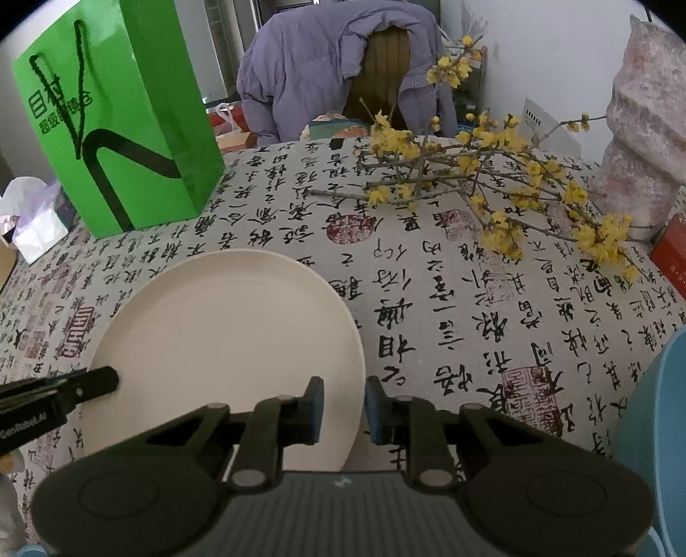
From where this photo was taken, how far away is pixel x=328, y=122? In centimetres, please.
65.1 cm
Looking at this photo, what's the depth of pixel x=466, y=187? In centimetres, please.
28.4 cm
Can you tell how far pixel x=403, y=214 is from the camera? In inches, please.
10.9 in
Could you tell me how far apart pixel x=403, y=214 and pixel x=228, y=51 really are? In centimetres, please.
363.2 cm
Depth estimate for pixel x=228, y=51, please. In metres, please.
2.389 m
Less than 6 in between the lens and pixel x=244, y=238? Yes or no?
No
